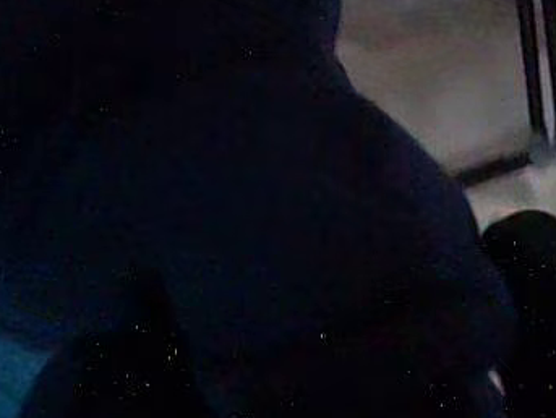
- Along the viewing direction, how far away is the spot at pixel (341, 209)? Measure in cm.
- About 7.4 cm.
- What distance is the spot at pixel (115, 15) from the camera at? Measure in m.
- Maybe 0.096 m.
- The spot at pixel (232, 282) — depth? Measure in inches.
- Looks like 3.0 in.
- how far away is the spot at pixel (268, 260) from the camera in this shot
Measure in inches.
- Roughly 2.9 in.
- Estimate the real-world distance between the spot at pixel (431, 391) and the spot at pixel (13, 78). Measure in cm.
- Approximately 6.9 cm.
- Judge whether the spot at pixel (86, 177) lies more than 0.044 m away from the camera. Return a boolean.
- True
